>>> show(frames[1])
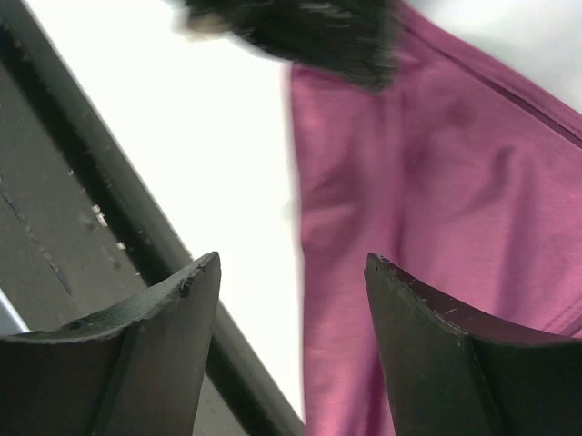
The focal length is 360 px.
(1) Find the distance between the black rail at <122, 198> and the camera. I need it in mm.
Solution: Approx. 246 mm
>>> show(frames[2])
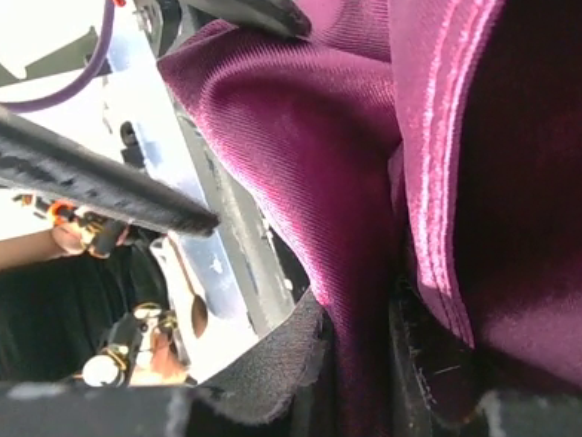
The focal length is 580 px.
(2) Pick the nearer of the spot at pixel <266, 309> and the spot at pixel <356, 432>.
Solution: The spot at pixel <356, 432>
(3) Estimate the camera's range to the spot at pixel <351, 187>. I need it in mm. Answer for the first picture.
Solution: Approx. 198 mm
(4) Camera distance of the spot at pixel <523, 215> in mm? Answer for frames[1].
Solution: Approx. 176 mm
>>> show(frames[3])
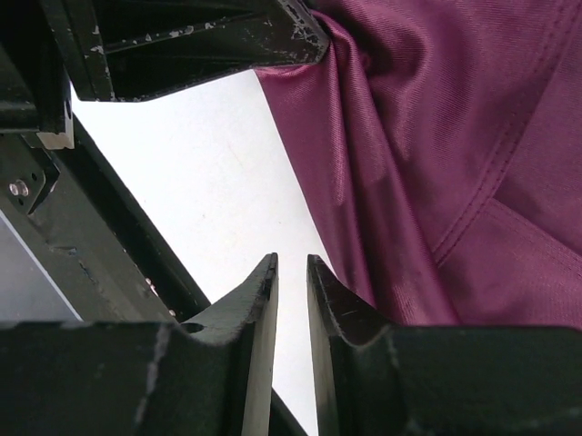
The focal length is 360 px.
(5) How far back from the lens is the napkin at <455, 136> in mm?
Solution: Approx. 144 mm
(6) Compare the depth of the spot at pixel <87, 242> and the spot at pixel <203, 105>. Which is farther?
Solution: The spot at pixel <87, 242>
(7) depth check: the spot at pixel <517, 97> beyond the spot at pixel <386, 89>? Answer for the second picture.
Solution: Nope
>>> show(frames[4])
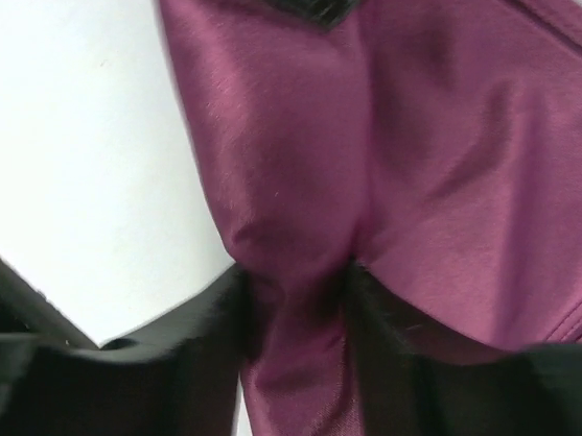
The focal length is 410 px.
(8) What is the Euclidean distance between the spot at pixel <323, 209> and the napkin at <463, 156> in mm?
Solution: Approx. 56 mm
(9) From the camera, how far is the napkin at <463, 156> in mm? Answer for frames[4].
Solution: Approx. 141 mm
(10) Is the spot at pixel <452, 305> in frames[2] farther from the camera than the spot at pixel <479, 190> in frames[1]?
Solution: Nope
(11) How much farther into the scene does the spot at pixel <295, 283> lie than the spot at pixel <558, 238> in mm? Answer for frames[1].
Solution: Approx. 45 mm
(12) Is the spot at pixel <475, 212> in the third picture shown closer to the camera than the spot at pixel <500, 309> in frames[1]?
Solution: Yep
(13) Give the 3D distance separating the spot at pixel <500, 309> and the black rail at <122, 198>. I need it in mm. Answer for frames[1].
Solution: Approx. 242 mm
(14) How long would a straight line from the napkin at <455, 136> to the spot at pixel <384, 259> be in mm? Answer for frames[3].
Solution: Approx. 63 mm
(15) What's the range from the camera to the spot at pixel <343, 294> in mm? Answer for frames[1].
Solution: Approx. 213 mm
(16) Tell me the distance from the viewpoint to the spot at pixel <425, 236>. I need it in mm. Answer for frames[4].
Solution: Approx. 152 mm
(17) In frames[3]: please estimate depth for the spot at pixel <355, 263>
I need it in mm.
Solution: Approx. 178 mm
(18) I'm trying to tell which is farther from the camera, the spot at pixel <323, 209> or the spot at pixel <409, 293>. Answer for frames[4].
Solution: The spot at pixel <409, 293>
